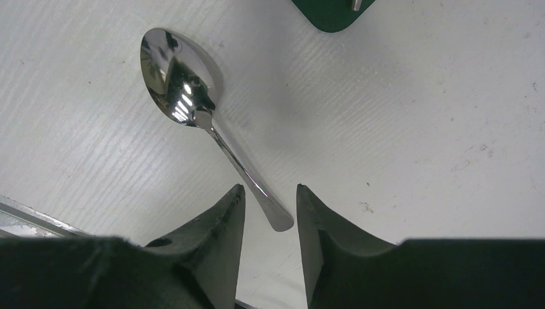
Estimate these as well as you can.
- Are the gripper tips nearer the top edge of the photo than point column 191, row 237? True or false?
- True.
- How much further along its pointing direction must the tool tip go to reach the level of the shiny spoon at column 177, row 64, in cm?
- About 5.3 cm, forward only.
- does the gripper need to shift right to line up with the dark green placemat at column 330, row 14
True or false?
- true
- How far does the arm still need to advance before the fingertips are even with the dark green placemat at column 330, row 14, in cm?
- Estimated 6.8 cm.
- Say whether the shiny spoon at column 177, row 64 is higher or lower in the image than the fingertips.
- In the image, the shiny spoon at column 177, row 64 appears higher than the fingertips.
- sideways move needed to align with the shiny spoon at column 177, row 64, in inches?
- Around 2.0 in left.
